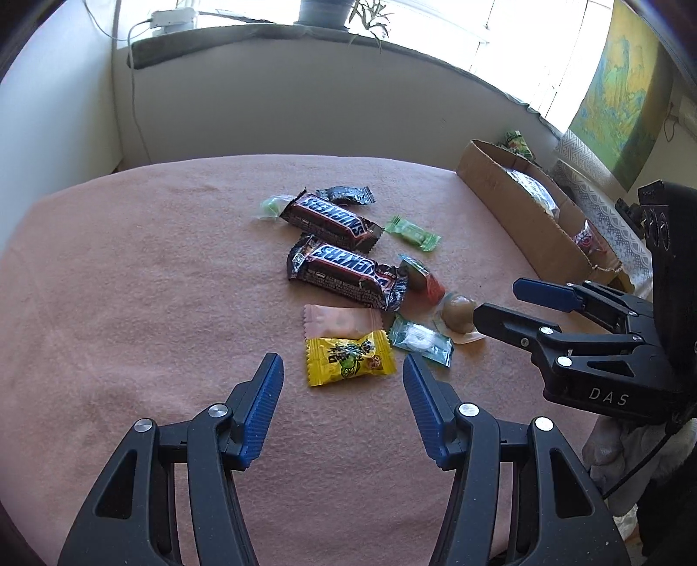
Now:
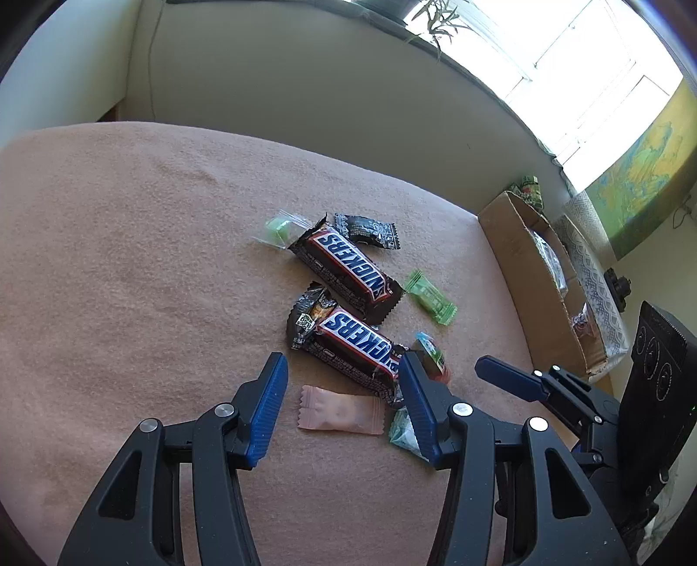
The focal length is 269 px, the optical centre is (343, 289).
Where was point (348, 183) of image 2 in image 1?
[324, 168]
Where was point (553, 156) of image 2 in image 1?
[526, 104]
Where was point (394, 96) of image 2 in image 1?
[359, 94]
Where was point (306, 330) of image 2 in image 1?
[300, 263]
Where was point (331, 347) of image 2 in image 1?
[321, 269]
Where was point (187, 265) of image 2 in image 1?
[206, 244]
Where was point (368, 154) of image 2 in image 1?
[354, 153]
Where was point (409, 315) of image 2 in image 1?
[394, 249]
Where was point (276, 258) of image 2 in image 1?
[273, 226]
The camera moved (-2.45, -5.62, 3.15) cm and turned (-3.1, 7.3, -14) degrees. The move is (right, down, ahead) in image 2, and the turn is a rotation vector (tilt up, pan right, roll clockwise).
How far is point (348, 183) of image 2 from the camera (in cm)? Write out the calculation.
Same point in image 1: (324, 168)
Lens distortion: too large to triangulate
Estimated depth ≈ 23.6 cm
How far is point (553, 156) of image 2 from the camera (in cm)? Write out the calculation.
Same point in image 1: (526, 104)
Lens distortion: too large to triangulate
Estimated depth ≈ 63.1 cm
